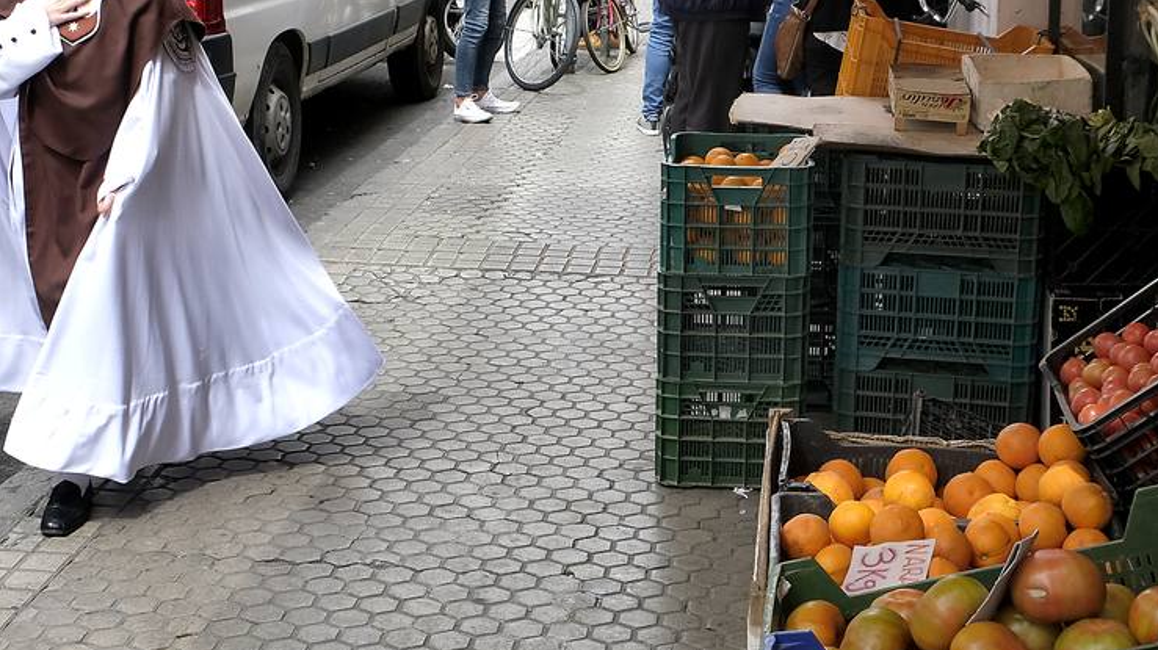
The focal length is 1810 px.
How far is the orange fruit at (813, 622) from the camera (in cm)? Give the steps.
Endpoints: (789, 613), (841, 636)
Real size ≈ 9.5 cm
Size in pixels = √((841 − 789)² + (636 − 613)²) = 57 px
Distance = focal length × real size / size in pixels = 1810 × 9.5 / 57 = 301.7 cm
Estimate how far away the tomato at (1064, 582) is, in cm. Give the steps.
Endpoints: (1011, 587), (1106, 587)
Real size ≈ 15.2 cm
Size in pixels = 1106 − 1011 = 95 px
Distance = focal length × real size / size in pixels = 1810 × 15.2 / 95 = 289.6 cm
